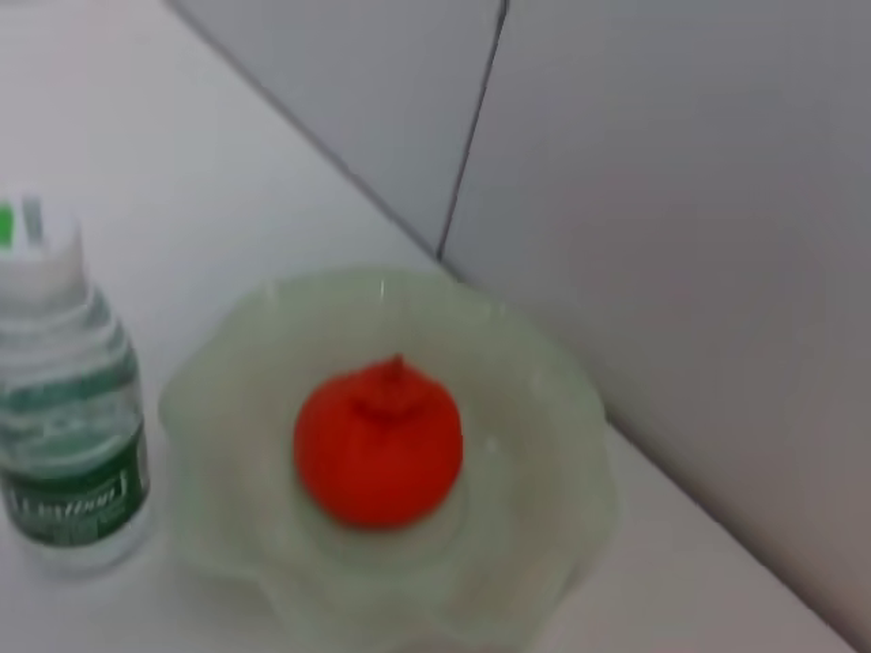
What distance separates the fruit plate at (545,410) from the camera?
It's about 0.448 m away.
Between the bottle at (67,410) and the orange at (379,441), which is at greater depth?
The orange is further.
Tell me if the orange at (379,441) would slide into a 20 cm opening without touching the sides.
yes
